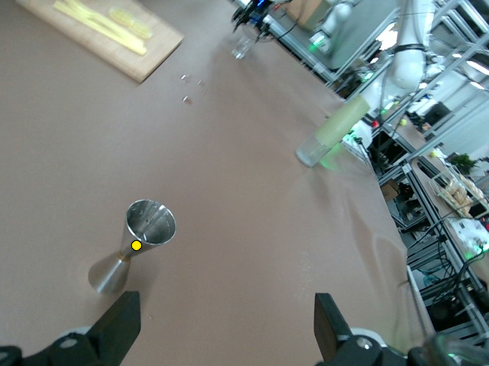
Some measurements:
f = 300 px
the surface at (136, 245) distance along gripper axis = 4 in
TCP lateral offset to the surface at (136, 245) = 3 in to the left
